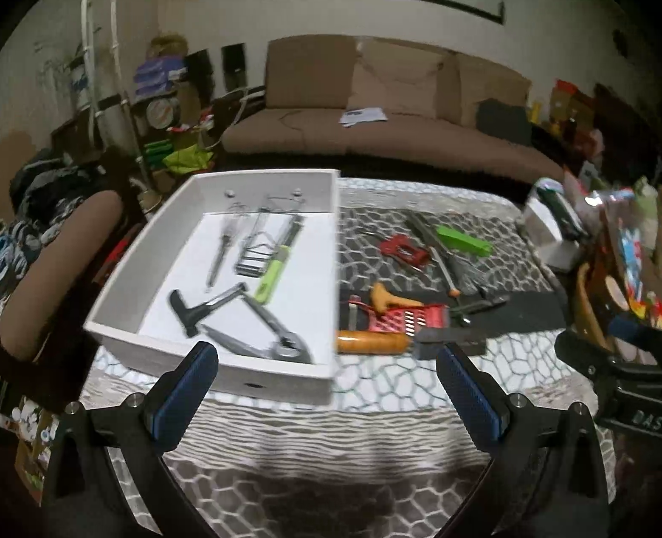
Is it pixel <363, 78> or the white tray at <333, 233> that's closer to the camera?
white tray at <333, 233>
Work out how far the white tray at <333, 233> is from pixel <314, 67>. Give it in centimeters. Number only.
146.5
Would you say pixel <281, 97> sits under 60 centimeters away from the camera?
no
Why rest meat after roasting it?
To keep its juices in
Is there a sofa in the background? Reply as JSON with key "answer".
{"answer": "yes"}
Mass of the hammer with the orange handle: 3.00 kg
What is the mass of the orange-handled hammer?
The orange-handled hammer has a mass of 3.00 kg.
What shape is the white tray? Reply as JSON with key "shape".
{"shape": "rectangular"}
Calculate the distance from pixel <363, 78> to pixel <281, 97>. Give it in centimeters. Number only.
52.7
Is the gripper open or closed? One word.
Open
